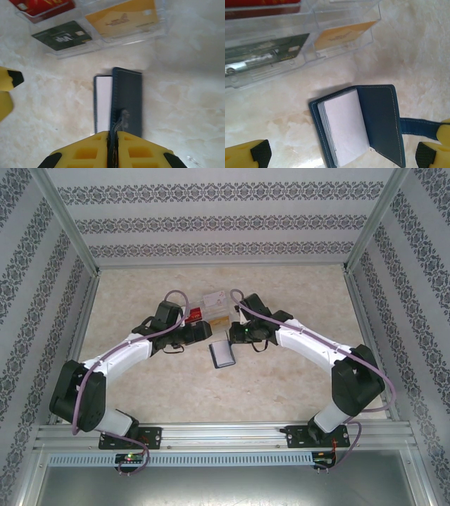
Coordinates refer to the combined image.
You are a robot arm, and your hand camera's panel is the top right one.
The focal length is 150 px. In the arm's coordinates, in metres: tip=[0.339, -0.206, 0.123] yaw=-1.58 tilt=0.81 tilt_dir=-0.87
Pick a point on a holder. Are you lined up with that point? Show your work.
Holder: at (379, 118)
Going straight down, the gripper lands at: (286, 124)
Gap right in the picture ~ 0.101 m
Gap up in the picture ~ 0.005 m
Picture right, in the arm's axes = (cos(yaw), sin(yaw)) = (cos(-1.58), sin(-1.58)) = (-0.009, -1.000)
Picture up, in the arm's axes = (-sin(yaw), cos(yaw)) = (1.000, -0.009)
Move = gap right * picture right + gap up * picture up = 0.101 * (-0.009, -1.000) + 0.005 * (1.000, -0.009) = (0.004, -0.101) m
Target = tip + move = (0.339, -0.206) + (0.004, -0.101) = (0.343, -0.307) m
Distance to move = sqrt(0.004**2 + (-0.101)**2) = 0.101 m
Lined up (within 0.02 m)? 0.101 >= 0.02, so no
